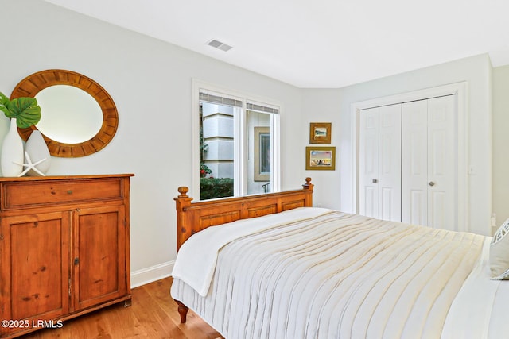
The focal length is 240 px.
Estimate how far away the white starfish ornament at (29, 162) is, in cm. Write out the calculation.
Endpoints: (13, 162), (43, 162)
Real size ≈ 21.9 cm
Apparent size = 43 - 13 = 30 px
Depth = focal length × real size / apparent size = 240 × 21.9 / 30 = 175.2 cm
